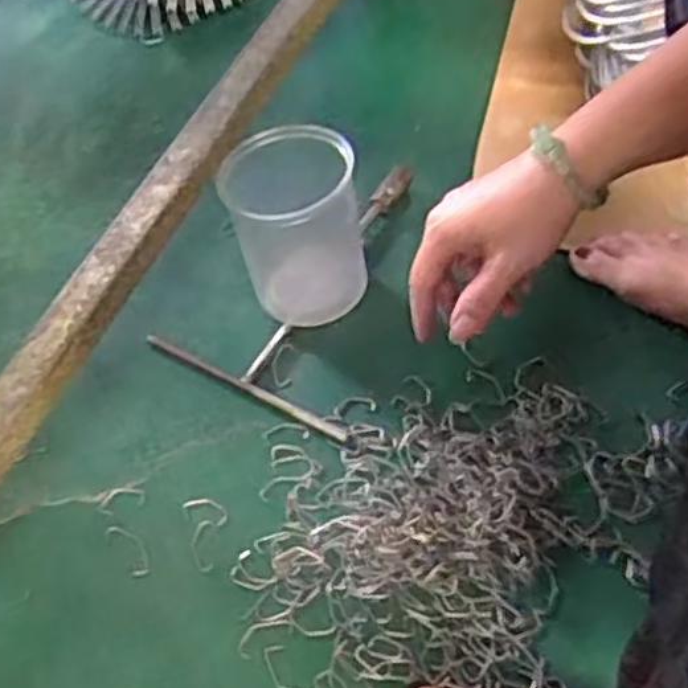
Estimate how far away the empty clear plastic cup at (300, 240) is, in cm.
69.2
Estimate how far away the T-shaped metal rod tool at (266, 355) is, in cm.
74.7
